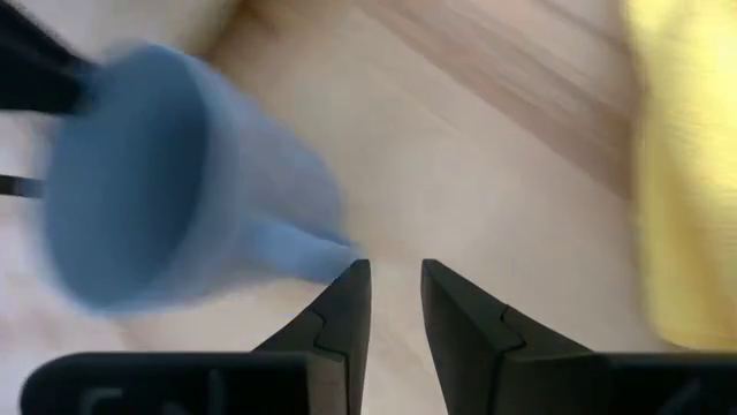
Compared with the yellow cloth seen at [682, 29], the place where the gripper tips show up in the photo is lower.
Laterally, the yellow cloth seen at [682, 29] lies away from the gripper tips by 9.1 cm right.
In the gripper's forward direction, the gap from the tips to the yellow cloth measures 3.6 cm.
